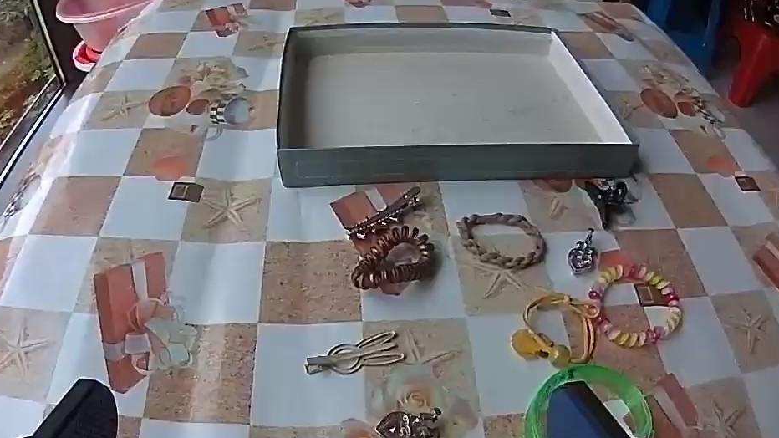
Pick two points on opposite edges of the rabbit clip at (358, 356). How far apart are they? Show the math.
Real span ≈ 5.4 cm
Endpoints: (307, 372), (397, 345)
Span in pixels = sqrt((397 - 307)^2 + (372 - 345)^2) = 94 px
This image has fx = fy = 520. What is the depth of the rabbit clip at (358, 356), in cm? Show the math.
Depth = focal length * real span / span in pixels = 520 * 5.4 / 94 = 29.9 cm
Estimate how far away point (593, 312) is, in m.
0.30
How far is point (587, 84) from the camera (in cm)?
43.7
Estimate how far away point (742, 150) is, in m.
0.40
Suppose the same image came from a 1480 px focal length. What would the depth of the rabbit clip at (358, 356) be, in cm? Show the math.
Depth = focal length * real span / span in pixels = 1480 * 5.4 / 94 = 85.0 cm
